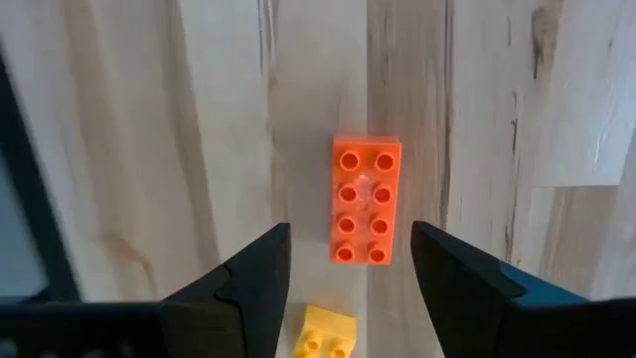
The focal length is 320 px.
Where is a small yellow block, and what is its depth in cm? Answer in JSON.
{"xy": [323, 333], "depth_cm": 18.6}
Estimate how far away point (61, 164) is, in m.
0.181
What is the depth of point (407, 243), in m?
0.184
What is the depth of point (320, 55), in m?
0.156
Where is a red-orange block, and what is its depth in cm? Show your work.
Location: (367, 199)
Opposite edges: (332, 198), (395, 201)
Size in pixels = sqrt((395 - 332)^2 + (201 - 198)^2) = 63 px
Actual size ≈ 3.0 cm
Depth = focal length * actual size / size in pixels = 320 * 3.0 / 63 = 15.2 cm
